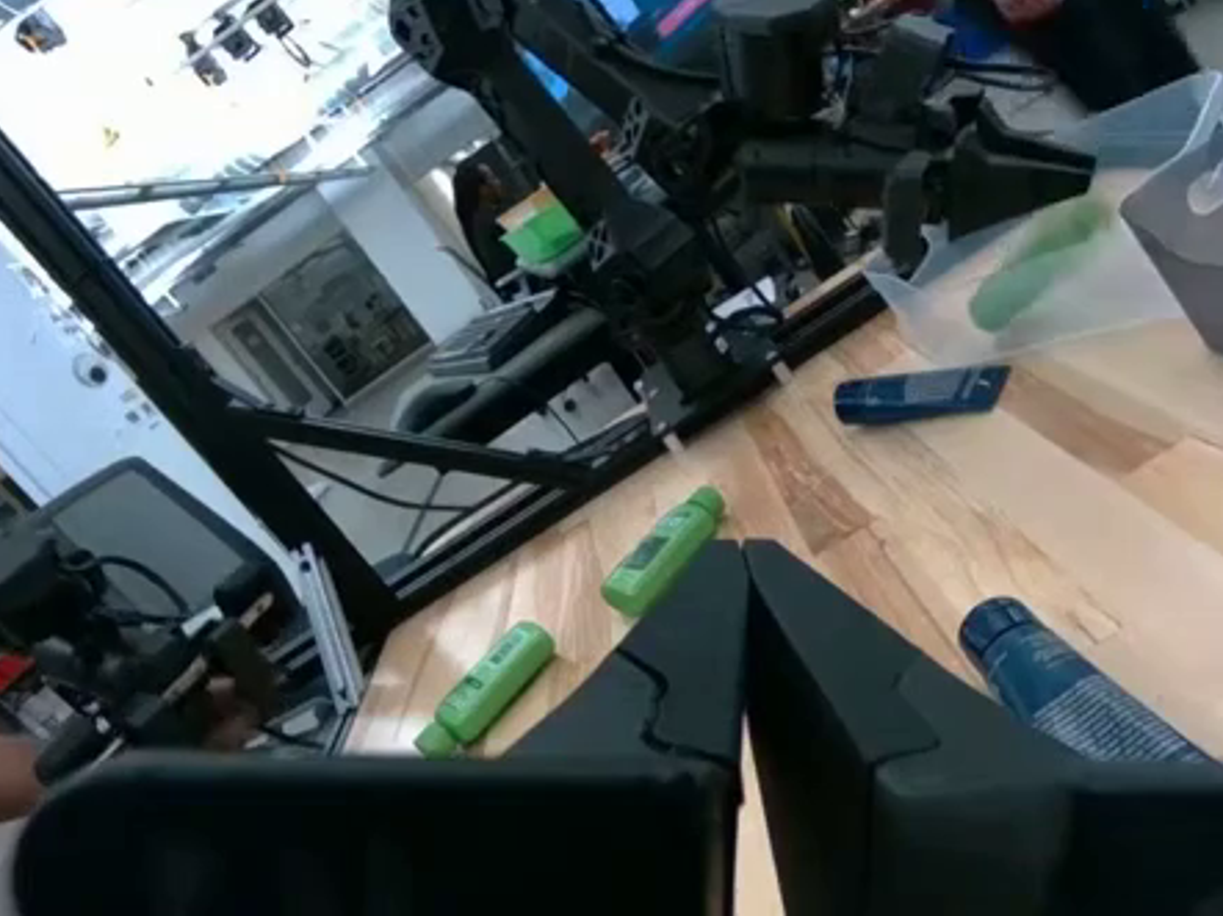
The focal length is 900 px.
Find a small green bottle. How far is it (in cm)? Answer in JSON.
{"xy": [646, 574], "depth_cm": 55.7}
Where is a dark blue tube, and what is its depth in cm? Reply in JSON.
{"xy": [1047, 682], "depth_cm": 29.4}
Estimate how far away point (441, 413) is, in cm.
114.1
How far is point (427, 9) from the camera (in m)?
0.644
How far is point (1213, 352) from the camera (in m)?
0.427
